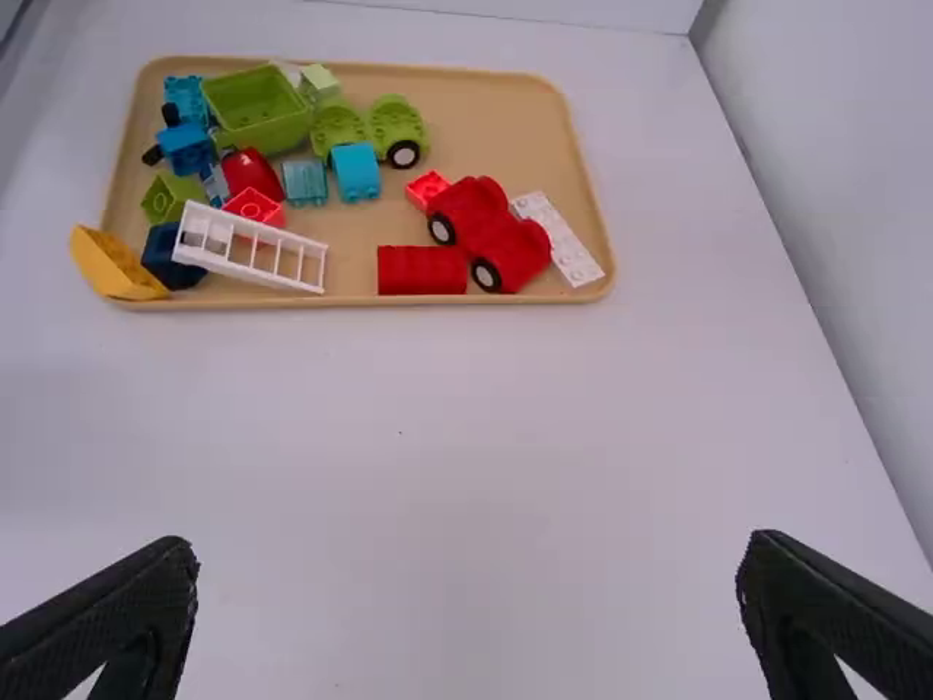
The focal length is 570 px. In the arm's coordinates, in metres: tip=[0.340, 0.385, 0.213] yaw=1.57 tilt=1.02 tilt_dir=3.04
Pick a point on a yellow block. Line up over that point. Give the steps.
Yellow block: pixel (118, 266)
Where the gripper would land: (399, 665)
Offset right in the picture ≈ -0.191 m
Offset up in the picture ≈ 0.217 m
Picture right, in the arm's axes = (cos(yaw), sin(yaw)) = (cos(1.57), sin(1.57)) = (0.001, 1.000)
Picture up, in the arm's axes = (-sin(yaw), cos(yaw)) = (-1.000, 0.001)
Move = offset right * picture right + offset up * picture up = -0.191 * (0.001, 1.000) + 0.217 * (-1.000, 0.001) = (-0.217, -0.191) m
New position = tip + move = (0.340, 0.385) + (-0.217, -0.191) = (0.123, 0.194) m
Distance to move = sqrt((-0.217)^2 + (-0.191)^2) = 0.289 m
Lined up before the move (within 0.02 m)? 0.289 >= 0.02, so no
